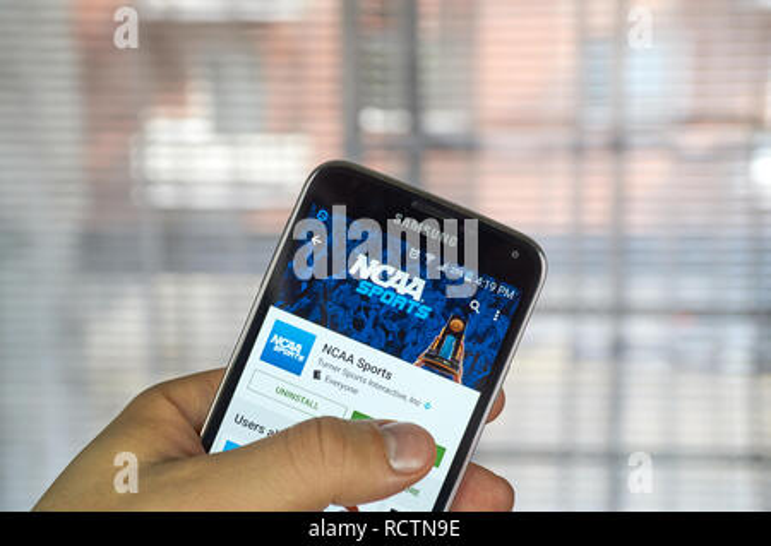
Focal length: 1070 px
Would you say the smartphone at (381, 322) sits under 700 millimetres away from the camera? Yes.
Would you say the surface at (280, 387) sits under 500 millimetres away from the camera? Yes.
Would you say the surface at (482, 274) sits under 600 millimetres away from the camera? Yes.
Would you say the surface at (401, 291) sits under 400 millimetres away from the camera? Yes.
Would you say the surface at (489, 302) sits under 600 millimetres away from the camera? Yes.
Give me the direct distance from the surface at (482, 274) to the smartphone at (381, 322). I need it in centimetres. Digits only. 3.2
